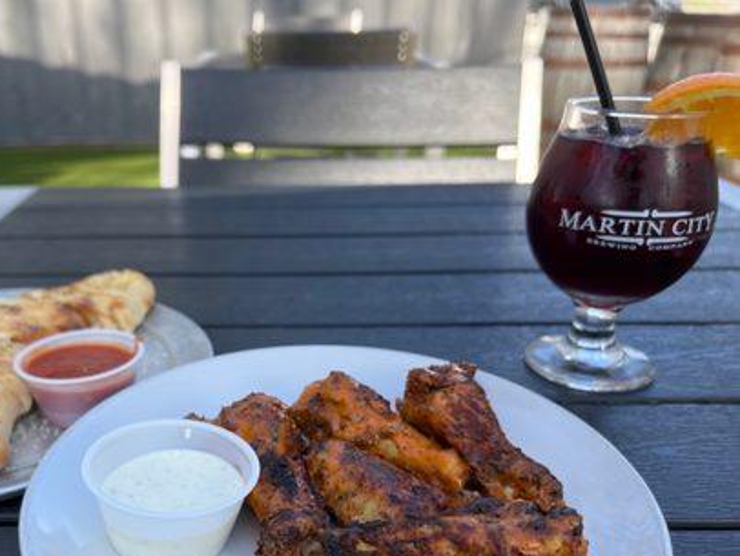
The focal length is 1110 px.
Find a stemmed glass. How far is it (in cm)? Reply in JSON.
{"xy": [616, 228], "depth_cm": 58.3}
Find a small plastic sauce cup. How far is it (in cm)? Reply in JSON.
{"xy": [177, 525], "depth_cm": 46.0}
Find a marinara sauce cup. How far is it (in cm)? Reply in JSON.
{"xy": [84, 387], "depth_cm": 59.0}
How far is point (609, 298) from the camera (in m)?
0.615
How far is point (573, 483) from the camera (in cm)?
50.3
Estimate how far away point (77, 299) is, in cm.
71.6
